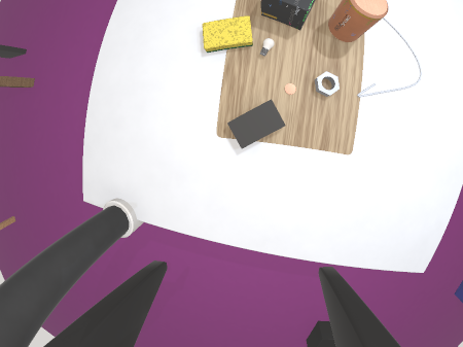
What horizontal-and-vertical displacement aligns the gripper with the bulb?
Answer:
right 0.017 m / up 0.216 m
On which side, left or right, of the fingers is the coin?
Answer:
right
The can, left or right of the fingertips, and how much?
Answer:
right 0.148 m
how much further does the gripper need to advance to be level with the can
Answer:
0.200 m
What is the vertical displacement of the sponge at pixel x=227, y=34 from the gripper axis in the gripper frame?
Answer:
up 0.240 m
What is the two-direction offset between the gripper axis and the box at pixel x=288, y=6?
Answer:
right 0.050 m / up 0.272 m
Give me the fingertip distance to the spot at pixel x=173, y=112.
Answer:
0.363 m
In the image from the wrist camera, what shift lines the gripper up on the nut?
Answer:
right 0.131 m / up 0.162 m
